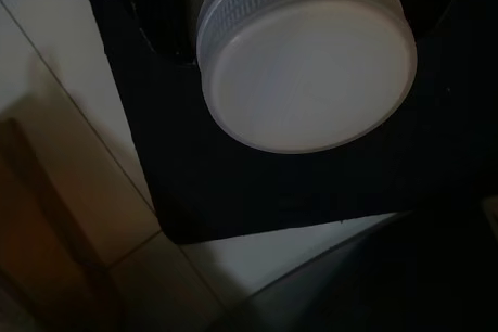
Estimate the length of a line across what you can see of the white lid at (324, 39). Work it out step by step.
Physical size: about 3.2 cm
Endpoints: (202, 70), (403, 20)
Size in the image = sqrt((403 - 202)^2 + (70 - 20)^2) = 207 px
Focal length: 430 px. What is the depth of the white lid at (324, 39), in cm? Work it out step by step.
Distance = focal length * physical size / size in the image = 430 * 3.2 / 207 = 6.6 cm
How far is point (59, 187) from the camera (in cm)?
92.9
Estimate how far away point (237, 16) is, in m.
0.065
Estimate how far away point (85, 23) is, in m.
0.840
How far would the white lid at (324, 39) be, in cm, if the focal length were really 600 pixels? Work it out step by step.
Distance = focal length * physical size / size in the image = 600 * 3.2 / 207 = 9.3 cm
